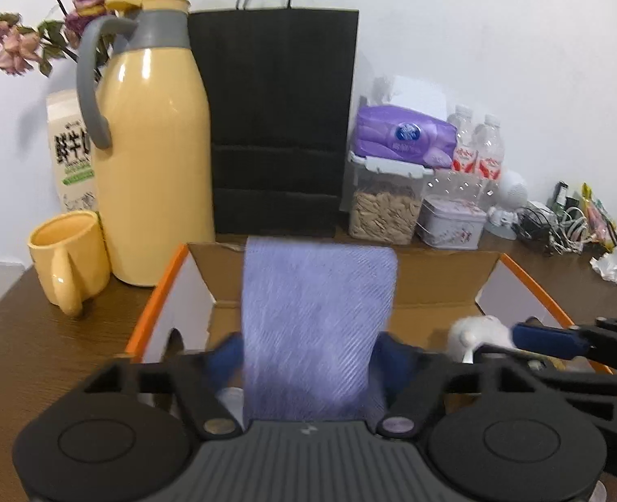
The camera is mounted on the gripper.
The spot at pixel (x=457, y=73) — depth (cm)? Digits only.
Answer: 43.4
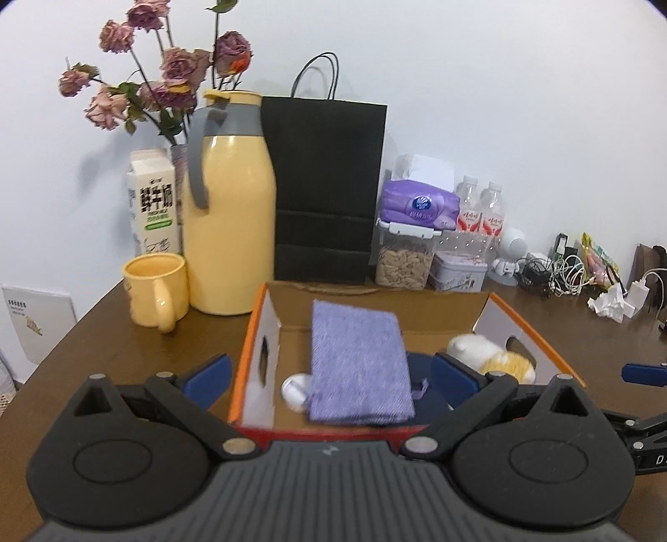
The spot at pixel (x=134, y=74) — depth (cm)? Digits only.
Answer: 47.3
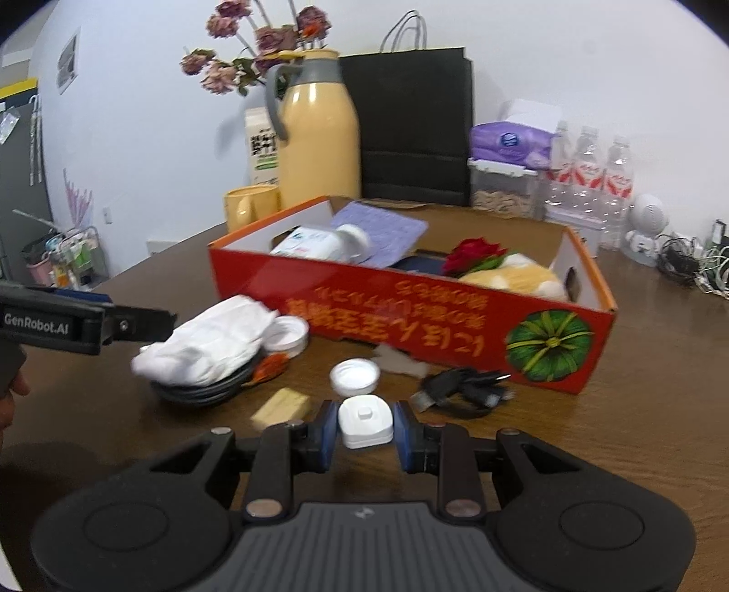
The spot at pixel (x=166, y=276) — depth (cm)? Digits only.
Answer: 41.5
